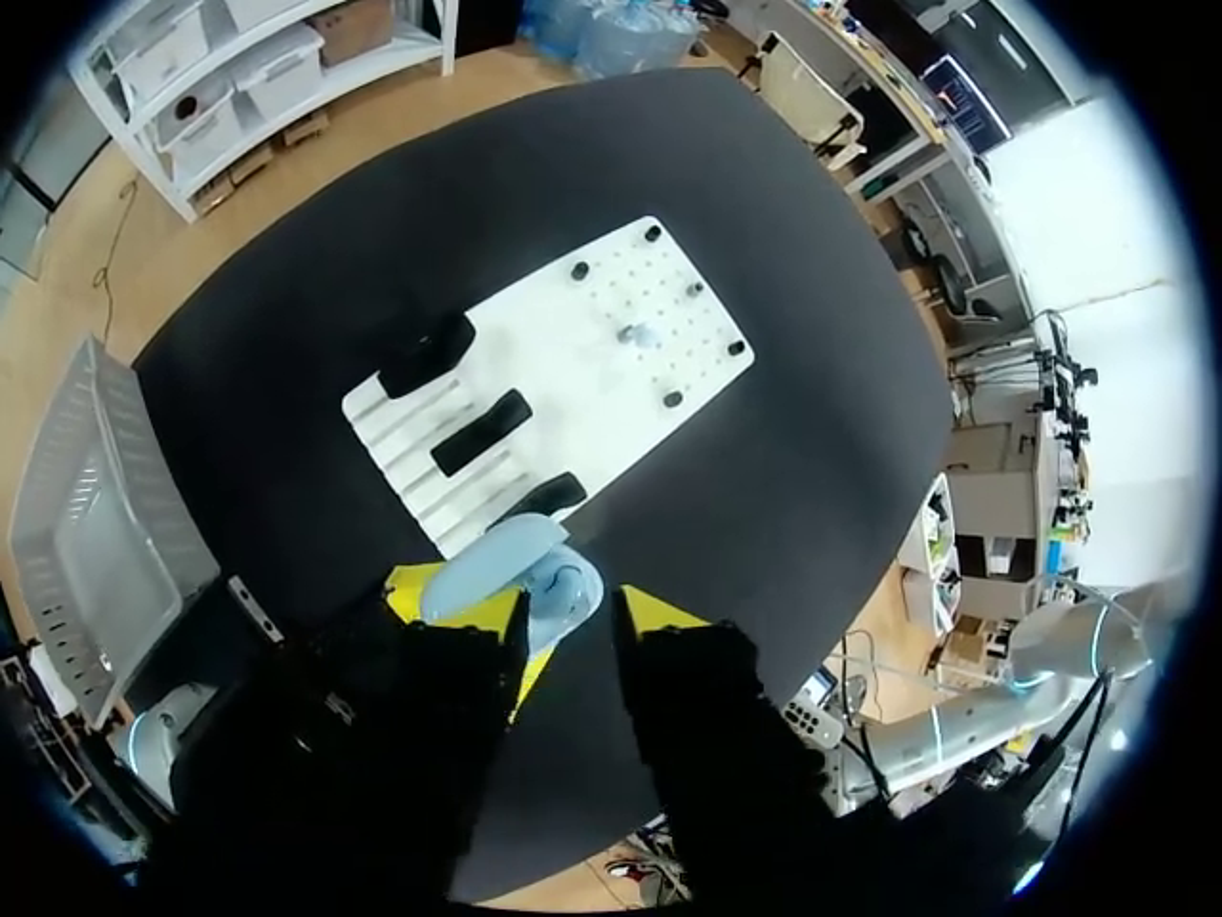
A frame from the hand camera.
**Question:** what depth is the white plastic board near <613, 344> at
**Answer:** Around 29.3 cm.

